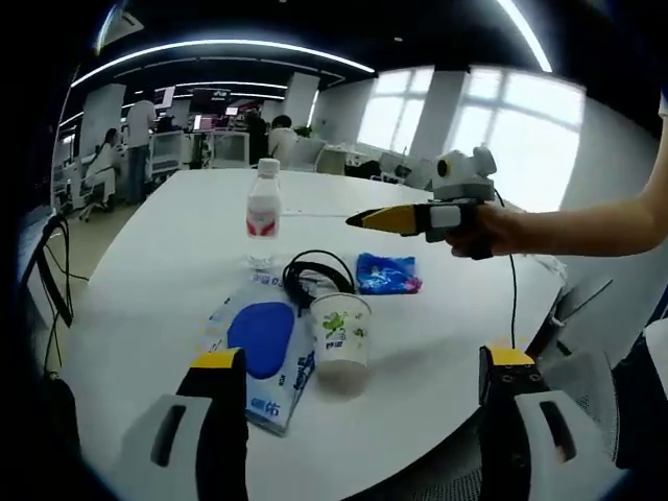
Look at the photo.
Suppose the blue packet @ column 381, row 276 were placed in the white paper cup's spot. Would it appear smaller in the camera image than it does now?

no

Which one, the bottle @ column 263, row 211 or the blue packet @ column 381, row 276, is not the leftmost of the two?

the blue packet

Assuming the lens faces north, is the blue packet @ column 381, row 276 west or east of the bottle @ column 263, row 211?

east

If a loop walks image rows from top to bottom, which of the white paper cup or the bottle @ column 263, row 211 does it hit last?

the white paper cup

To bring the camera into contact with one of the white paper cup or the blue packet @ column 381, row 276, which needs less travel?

the white paper cup

